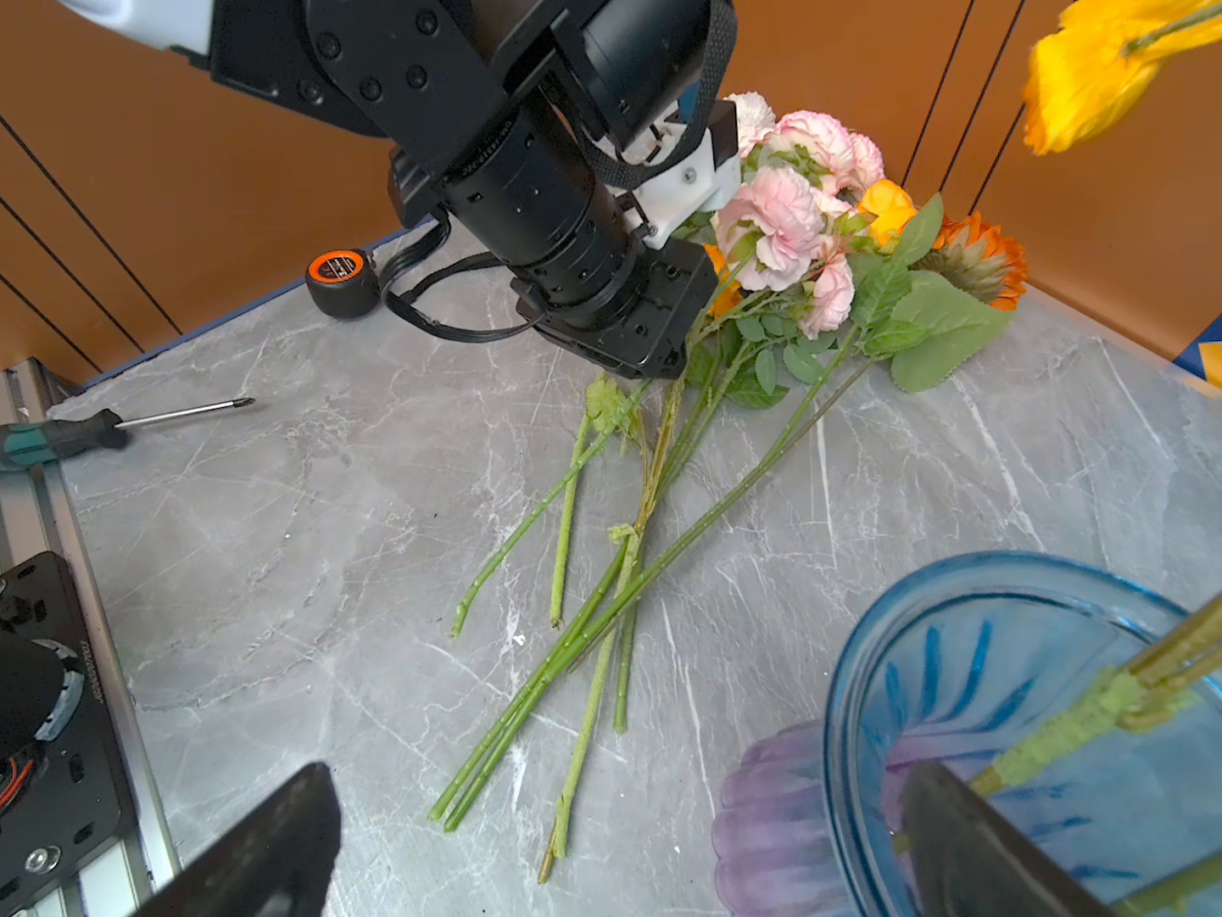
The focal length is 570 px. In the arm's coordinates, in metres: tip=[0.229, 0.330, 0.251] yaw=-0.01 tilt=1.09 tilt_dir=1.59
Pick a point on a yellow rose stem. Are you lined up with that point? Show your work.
Yellow rose stem: pixel (1167, 891)
Going straight down, the gripper lands at: (633, 863)
Gap right in the image ≈ 0.116 m
Gap up in the image ≈ -0.014 m
Image right, in the arm's axes = (cos(yaw), sin(yaw)) = (cos(-0.01), sin(-0.01)) = (1.000, -0.010)
Image up, in the arm's axes = (-sin(yaw), cos(yaw)) = (0.010, 1.000)
Move = gap right × image right + gap up × image up = 0.116 × (1.000, -0.010) + (-0.014) × (0.010, 1.000) = (0.116, -0.015) m
Target = tip + move = (0.229, 0.330) + (0.116, -0.015) = (0.345, 0.315) m
Length of the move = √(0.116² + (-0.015)²) = 0.117 m
Lined up (within 0.02 m)? 0.117 ≥ 0.02, so no
